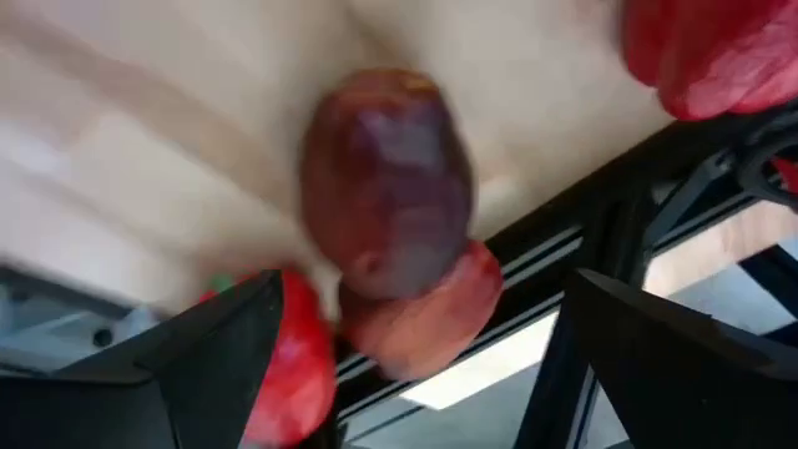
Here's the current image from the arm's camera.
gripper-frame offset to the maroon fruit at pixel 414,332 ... 0.1 inches left; 1.8 inches down; 1.9 inches forward
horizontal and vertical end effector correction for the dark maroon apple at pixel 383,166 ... 0.6 inches left; 1.2 inches up
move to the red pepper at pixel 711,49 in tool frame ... 3.1 inches right; 2.5 inches up; 1.2 inches forward
